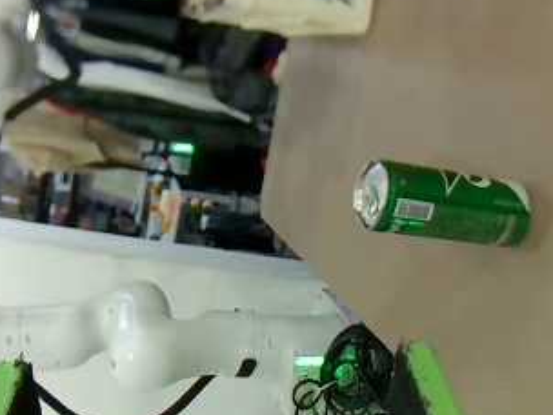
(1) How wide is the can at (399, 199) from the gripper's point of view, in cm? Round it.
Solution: Maybe 5 cm.
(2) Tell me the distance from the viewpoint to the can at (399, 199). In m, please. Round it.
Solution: It's roughly 0.43 m from the lens.
